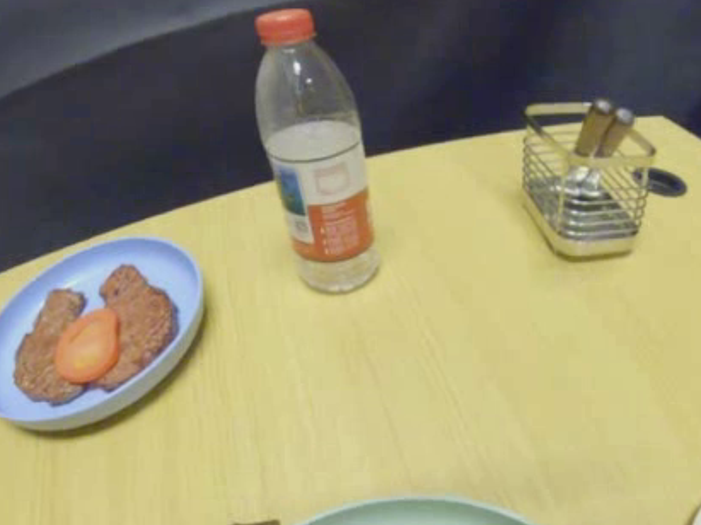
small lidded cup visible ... no
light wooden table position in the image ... (492,341)
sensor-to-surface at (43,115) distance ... 0.552m
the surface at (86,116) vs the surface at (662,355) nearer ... the surface at (662,355)
